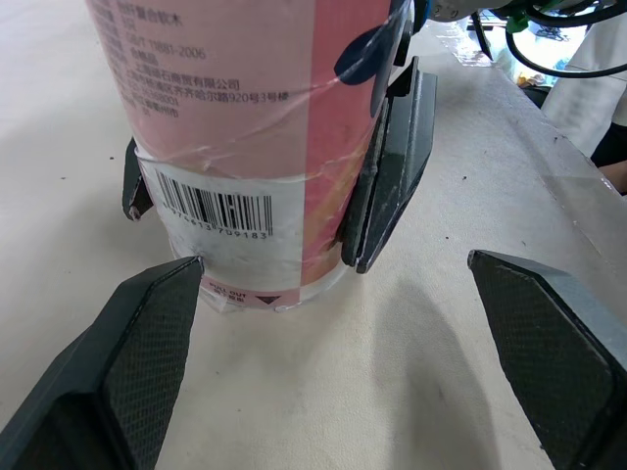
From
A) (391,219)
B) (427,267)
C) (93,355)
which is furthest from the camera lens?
(427,267)

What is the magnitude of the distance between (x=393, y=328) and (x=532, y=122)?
0.17 metres

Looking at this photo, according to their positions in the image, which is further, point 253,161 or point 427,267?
point 427,267

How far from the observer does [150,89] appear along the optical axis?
0.228 ft

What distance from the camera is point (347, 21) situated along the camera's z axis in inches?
2.42

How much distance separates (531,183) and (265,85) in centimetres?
15.8

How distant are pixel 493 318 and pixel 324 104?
6.3 cm

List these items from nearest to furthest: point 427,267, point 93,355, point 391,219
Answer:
point 93,355 → point 391,219 → point 427,267

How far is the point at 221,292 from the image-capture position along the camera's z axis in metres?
0.11

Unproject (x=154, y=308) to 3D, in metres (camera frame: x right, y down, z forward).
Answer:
(-0.030, 0.014, 0.073)

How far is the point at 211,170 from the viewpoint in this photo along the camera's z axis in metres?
0.08

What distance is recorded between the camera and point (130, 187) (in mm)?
114

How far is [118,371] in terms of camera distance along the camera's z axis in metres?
0.06

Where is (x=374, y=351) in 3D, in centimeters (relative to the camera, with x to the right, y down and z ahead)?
(1.8, 3.5, 11.4)

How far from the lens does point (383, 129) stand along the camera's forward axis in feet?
0.35

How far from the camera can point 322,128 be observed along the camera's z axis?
0.07 m

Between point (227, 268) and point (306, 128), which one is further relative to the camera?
point (227, 268)

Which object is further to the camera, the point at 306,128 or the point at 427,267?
the point at 427,267

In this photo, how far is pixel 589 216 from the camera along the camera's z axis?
163 millimetres

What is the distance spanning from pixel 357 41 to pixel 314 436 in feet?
0.29

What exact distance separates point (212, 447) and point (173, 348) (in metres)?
0.03

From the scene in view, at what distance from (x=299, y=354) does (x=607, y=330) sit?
7.5cm

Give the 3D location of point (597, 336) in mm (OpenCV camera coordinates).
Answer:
(45, 16, 61)
